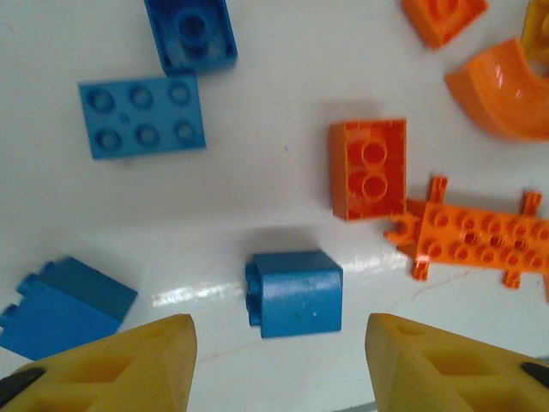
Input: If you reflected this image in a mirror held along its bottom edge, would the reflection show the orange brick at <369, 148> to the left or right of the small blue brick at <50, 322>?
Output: right
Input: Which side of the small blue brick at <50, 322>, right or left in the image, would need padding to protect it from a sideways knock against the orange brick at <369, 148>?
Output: right
